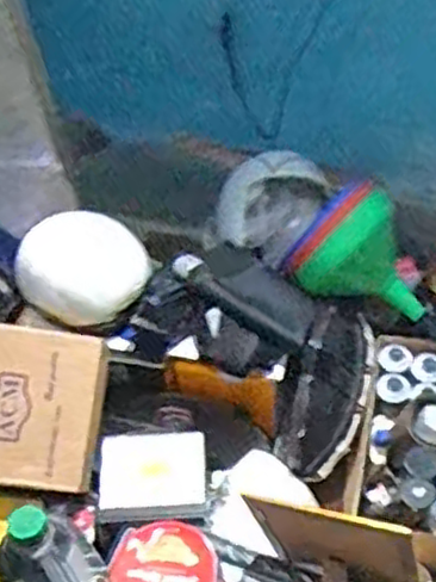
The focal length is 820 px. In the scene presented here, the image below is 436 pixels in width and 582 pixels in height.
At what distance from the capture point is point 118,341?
1.48 metres

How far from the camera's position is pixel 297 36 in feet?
5.07

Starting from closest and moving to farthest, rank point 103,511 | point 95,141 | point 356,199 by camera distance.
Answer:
point 103,511 → point 356,199 → point 95,141

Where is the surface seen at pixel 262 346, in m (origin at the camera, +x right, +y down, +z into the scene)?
(0.081, 0.101, 1.490)

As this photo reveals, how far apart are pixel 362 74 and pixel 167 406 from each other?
0.70 m

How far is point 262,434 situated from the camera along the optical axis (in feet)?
4.98

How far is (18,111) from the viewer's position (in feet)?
7.40

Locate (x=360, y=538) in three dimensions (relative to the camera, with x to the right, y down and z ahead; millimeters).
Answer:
(229, 397, 1276)

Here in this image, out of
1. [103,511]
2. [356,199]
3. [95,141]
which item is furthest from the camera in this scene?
[95,141]

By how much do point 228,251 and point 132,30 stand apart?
479 millimetres

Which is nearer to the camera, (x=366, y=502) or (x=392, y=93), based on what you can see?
(x=366, y=502)

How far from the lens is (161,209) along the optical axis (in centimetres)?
196.3

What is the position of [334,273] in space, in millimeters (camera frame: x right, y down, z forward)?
(221, -30, 1570)

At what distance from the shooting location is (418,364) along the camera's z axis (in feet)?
5.10

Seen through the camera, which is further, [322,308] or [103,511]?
[322,308]

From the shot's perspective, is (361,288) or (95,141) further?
(95,141)

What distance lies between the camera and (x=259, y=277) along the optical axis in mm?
1543

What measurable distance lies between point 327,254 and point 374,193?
5.42 inches

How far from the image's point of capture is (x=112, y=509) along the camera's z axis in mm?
1361

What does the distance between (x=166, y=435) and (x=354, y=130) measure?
687mm

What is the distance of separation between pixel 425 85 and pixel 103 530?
0.98 metres

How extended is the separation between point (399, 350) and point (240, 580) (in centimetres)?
55.9

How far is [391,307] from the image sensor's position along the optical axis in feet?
5.28
